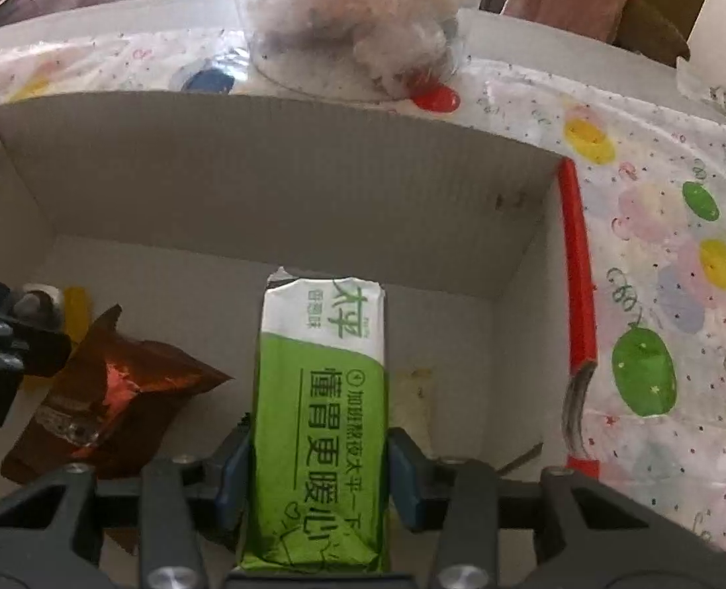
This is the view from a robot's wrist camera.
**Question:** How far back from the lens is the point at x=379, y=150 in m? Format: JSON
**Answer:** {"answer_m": 0.193}

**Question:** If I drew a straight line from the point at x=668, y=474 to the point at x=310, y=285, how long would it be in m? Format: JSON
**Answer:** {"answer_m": 0.208}

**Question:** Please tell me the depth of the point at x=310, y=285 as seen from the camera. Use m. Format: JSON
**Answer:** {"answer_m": 0.156}

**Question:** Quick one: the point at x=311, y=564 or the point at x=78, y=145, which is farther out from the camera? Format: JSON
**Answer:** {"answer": "point at x=78, y=145"}

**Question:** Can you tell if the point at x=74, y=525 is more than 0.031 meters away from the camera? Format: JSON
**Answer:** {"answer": true}

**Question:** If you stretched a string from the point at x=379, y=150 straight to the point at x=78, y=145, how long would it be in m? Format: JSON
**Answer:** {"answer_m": 0.148}

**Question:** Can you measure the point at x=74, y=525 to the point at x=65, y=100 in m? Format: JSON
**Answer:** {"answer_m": 0.202}

